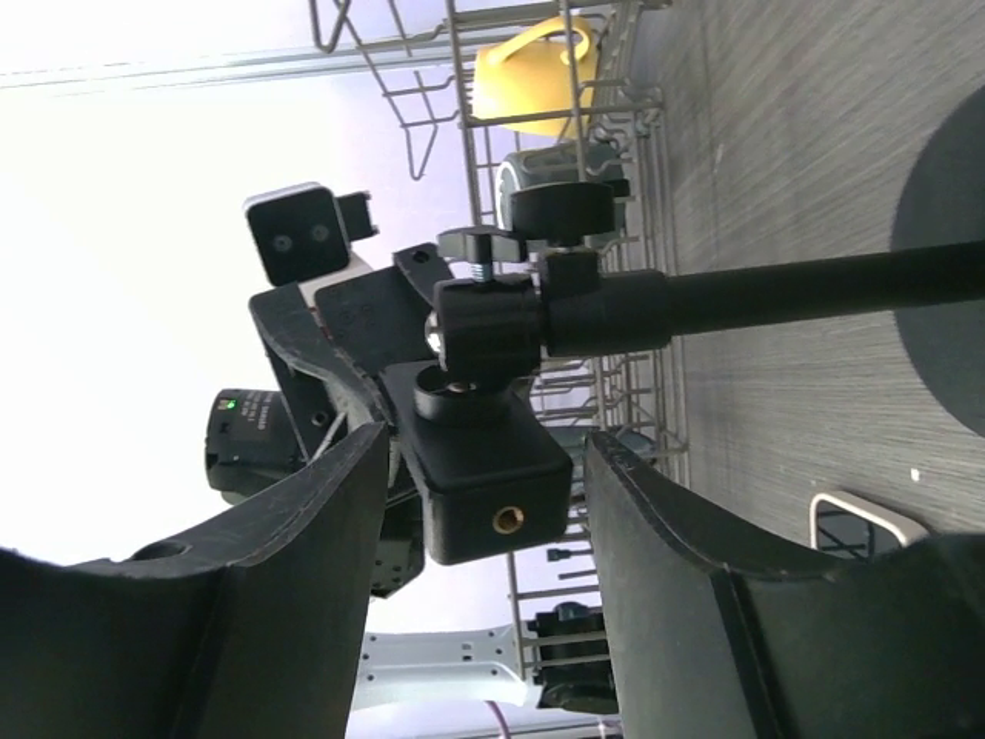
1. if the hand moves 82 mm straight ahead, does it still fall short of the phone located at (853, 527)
no
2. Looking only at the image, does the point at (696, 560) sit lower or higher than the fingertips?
lower
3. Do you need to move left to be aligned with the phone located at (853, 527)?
no
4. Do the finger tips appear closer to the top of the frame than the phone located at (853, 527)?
yes
